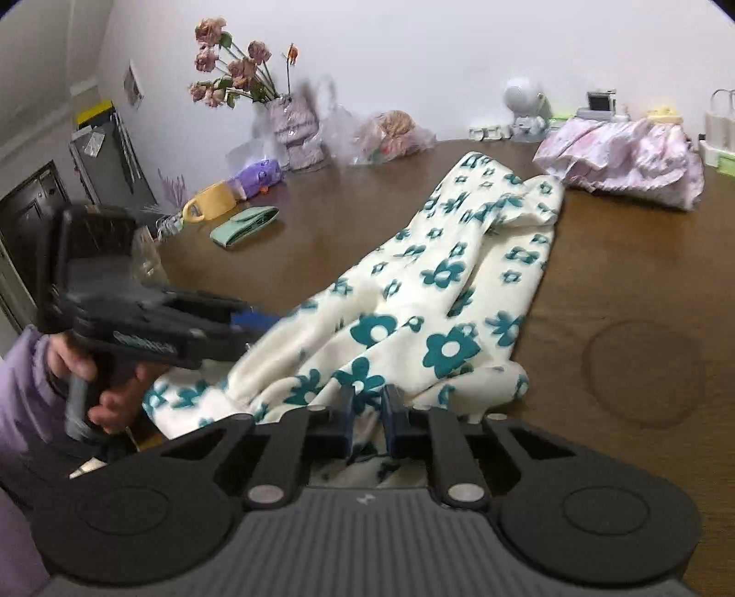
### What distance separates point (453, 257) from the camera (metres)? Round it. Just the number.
0.24

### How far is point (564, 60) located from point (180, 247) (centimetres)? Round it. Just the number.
90

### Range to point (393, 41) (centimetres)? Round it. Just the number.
64

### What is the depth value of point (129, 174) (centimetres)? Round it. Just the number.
241

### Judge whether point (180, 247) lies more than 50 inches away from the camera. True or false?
False.

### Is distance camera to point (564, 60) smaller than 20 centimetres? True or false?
False.

